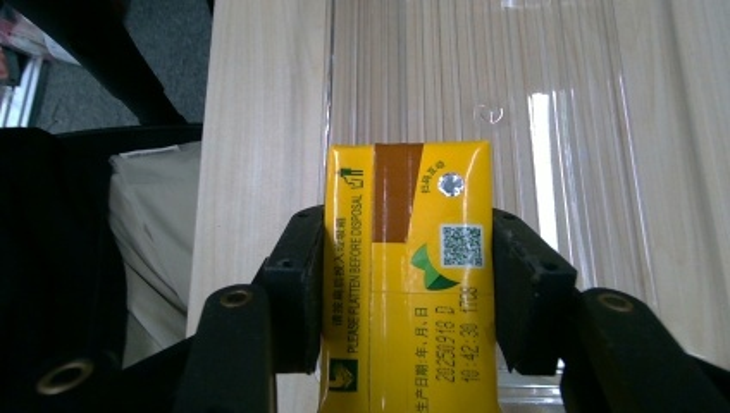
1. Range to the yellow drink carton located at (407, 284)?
around 7.1 cm
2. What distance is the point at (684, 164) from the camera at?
around 19.7 cm
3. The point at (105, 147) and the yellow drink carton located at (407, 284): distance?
around 47.9 cm
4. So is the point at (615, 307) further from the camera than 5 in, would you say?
no
